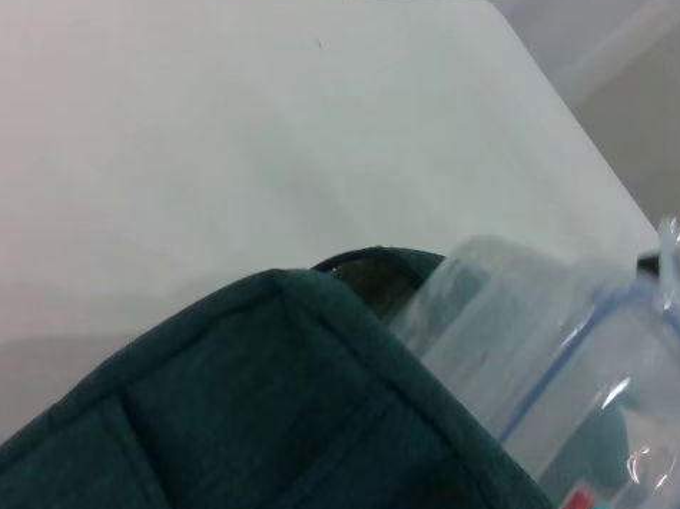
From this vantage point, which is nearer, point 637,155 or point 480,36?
point 480,36

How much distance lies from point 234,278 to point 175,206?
0.046 meters

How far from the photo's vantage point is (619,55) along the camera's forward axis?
137.5 centimetres

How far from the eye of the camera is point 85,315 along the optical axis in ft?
1.212

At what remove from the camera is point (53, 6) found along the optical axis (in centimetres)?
45.5

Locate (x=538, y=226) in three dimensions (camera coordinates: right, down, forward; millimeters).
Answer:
(156, -22, 684)

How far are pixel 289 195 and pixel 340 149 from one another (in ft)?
0.241

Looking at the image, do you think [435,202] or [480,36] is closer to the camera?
[435,202]

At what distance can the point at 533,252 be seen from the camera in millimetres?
654

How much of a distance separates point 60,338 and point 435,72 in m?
0.436

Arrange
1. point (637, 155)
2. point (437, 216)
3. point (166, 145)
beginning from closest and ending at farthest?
1. point (166, 145)
2. point (437, 216)
3. point (637, 155)

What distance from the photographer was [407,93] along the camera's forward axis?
2.145 ft

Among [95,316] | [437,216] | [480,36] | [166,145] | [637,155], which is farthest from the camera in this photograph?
[637,155]

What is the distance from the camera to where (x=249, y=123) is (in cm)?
51.1

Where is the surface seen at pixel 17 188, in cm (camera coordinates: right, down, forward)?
(-13.9, -2.9, 38.2)

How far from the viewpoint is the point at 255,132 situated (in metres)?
0.510

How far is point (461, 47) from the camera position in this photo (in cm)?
75.9

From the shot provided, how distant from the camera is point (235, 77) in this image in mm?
525

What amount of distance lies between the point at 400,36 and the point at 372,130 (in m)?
0.134

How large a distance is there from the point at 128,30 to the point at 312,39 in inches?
6.23

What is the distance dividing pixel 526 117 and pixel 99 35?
42.4 cm

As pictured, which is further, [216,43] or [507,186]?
[507,186]

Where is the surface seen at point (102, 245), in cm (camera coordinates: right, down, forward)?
(-10.6, -0.4, 39.4)
